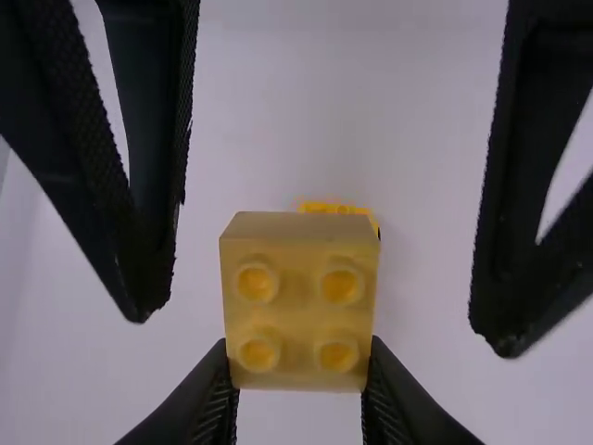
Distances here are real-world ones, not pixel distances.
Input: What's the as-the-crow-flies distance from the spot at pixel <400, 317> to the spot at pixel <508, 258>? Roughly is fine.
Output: That's roughly 8 in.
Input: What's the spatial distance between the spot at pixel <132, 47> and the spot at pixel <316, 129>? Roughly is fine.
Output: About 8 in, straight-line.
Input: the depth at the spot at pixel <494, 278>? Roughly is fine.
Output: I'd say 3 in.
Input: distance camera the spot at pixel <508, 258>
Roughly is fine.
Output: 3 in, roughly.
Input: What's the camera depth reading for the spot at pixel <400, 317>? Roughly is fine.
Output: Estimated at 10 in.
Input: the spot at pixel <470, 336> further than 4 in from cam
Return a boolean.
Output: true
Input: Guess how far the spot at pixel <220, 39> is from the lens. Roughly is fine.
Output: About 11 in.
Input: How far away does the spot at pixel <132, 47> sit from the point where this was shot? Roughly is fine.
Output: Roughly 3 in.
